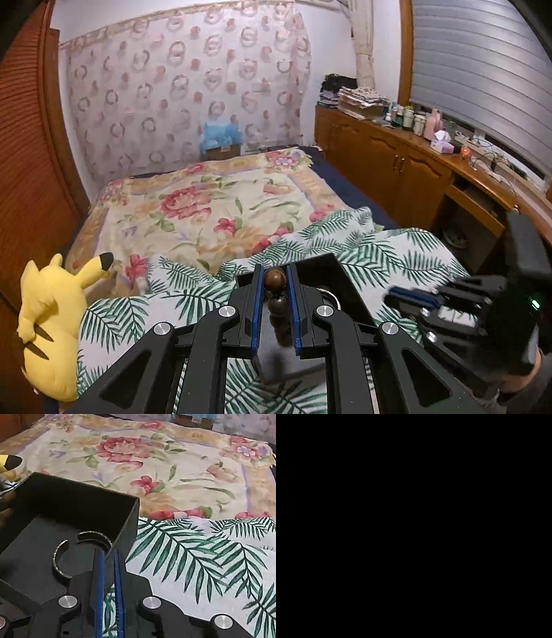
1. Distance from camera: which is greater, the surface at column 57, row 506 or the surface at column 84, row 471?
surface at column 84, row 471
2. I want to know how far the black box at column 53, row 532 is from the camera. (Unit: inches)
9.8
3. In the actual world, the black box at column 53, row 532 is how far from the surface at column 84, row 471? (Unit: inches)
25.9
4. Measure how far the surface at column 261, row 503 and the surface at column 131, row 429 are from each other. (Unit: inches)
31.8
5. Going by depth from the camera, is the surface at column 141, row 612 the nearer one relative to the surface at column 261, row 503? Write 1 for yes and 0 for no.
1
6. Looking at this photo, what's the depth of the surface at column 131, row 429? (Unit: inches)
47.5
7. Need depth of the surface at column 252, row 627 from the camera. (Unit: inches)
7.1
8. Camera distance of the surface at column 21, row 473? (Unit: inches)
31.4
